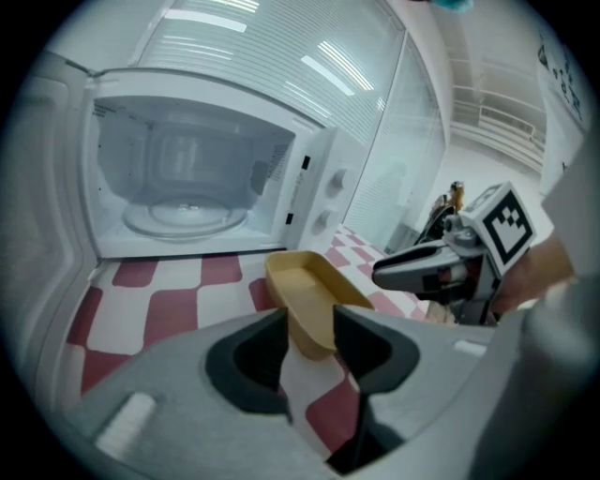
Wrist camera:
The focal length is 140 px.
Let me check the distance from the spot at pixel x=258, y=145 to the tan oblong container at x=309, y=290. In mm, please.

It comes to 391 mm.

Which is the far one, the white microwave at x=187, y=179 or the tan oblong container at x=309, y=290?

the white microwave

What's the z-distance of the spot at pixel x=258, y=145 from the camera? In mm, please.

It's roughly 344 mm from the lens.

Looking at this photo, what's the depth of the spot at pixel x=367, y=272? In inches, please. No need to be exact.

That's 13 in.

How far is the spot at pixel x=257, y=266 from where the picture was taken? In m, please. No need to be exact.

0.25 m from the camera.

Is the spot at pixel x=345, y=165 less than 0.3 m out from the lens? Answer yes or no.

Yes.

